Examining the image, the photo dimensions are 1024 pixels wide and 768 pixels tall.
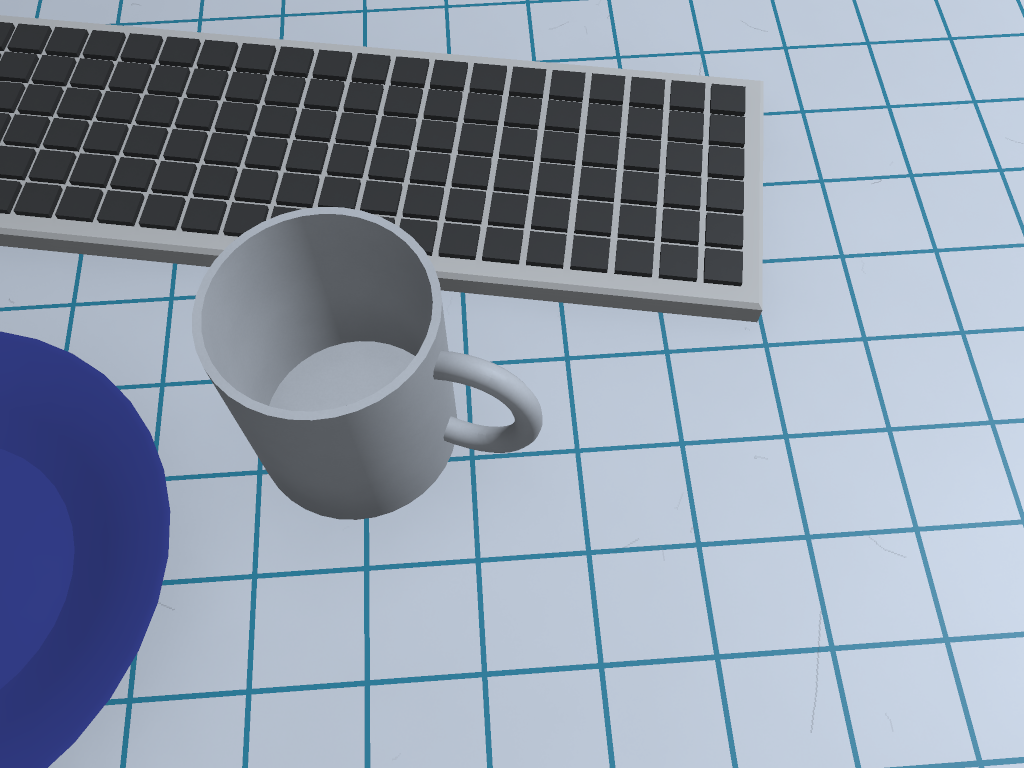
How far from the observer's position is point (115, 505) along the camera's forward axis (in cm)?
37.0

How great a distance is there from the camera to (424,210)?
0.428 metres

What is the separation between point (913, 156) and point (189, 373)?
13.67 inches

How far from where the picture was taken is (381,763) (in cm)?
34.0

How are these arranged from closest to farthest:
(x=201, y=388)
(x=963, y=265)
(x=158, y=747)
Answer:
(x=158, y=747), (x=201, y=388), (x=963, y=265)

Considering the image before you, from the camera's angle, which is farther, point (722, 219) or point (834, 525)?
point (722, 219)

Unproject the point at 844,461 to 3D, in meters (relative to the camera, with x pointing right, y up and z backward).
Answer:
(0.134, -0.031, -0.391)

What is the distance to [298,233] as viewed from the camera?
0.341 metres

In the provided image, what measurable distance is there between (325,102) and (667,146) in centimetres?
16.1

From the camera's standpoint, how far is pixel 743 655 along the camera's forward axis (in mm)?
356

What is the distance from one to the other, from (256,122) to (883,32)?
31.9 cm

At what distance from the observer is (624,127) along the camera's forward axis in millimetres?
453

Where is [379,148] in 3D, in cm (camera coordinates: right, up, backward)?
(-6.1, 10.8, -44.4)

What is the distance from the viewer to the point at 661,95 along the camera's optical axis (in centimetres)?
45.7

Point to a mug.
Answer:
(338, 345)

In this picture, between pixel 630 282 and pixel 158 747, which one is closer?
pixel 158 747

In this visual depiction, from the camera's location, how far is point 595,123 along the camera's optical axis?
45.0 centimetres

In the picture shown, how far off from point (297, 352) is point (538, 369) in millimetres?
101
